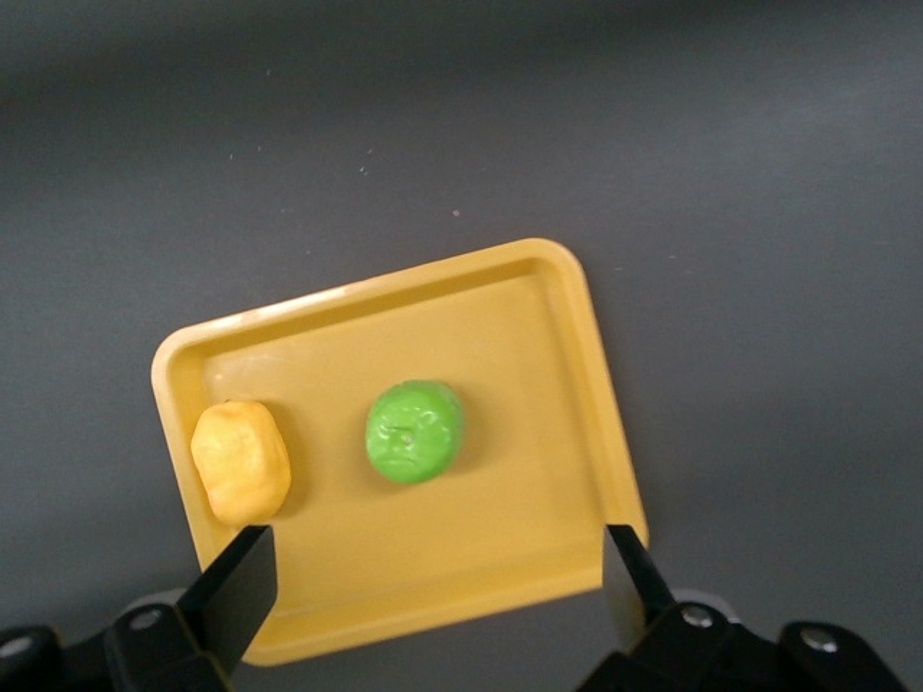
Tell me the distance from the camera to the tray located at (491, 547). Use cm.
approximately 43.7 centimetres
Tell me the distance from the camera to the potato located at (240, 460). Use cm.
approximately 37.6 centimetres
Tell me the distance from the camera to the apple located at (414, 428). Use cm.
approximately 36.6 centimetres
How wide is the apple located at (414, 428) where the fingers would close on it (cm)?
approximately 6.6 centimetres
